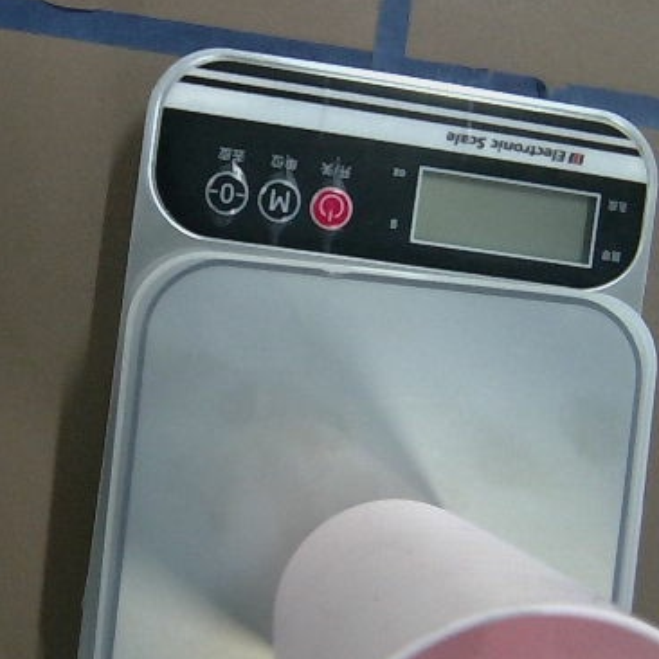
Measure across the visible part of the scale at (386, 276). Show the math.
True size ≈ 14.4 cm
Opposite edges: (116, 385), (646, 452)
Size in the image = √((646 - 116)² + (452 - 385)²) = 534 px
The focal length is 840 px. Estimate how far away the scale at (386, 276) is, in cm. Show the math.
Depth = focal length · true size / size in the image = 840 · 14.4 / 534 = 22.7 cm
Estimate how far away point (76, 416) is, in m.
0.245
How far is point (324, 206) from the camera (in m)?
0.230
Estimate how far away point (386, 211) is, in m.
0.232
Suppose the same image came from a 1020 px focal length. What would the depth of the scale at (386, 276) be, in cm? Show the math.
Depth = focal length · true size / size in the image = 1020 · 14.4 / 534 = 27.5 cm
